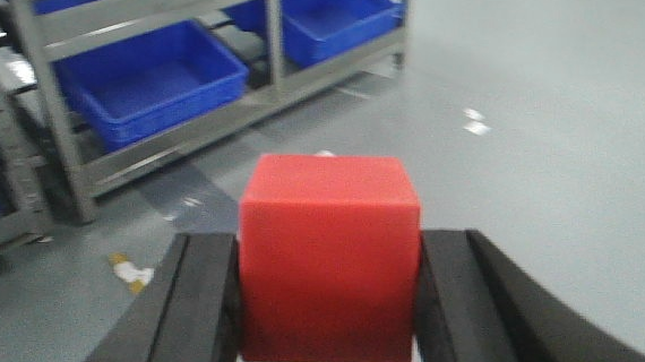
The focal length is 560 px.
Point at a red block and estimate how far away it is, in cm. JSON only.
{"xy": [332, 241], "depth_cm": 10.5}
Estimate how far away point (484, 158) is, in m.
1.704
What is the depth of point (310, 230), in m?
0.104
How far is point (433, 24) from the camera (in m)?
2.480
